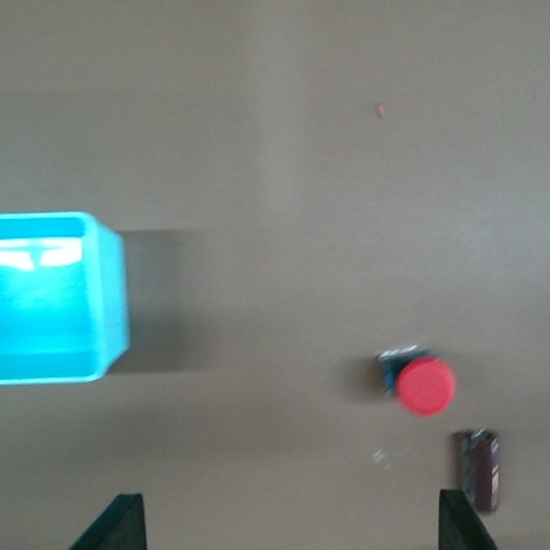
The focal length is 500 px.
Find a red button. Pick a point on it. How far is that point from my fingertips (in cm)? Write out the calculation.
Where the fingertips would meet: at (294, 503), depth ≈ 16.4 cm
Red button: at (426, 385), depth ≈ 32.8 cm
Forward = object depth - fingertip depth = 32.8 - 16.4 = 16.4 cm
Right of the fingertips ≈ 7.7 cm
Down from the fingertips ≈ -1.6 cm
Distance = √(forward² + right² + down²) = √(16.4² + 7.7² + (-1.6)²) = 18.2 cm
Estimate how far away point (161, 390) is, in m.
0.394
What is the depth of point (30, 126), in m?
0.371
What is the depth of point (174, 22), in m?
0.371
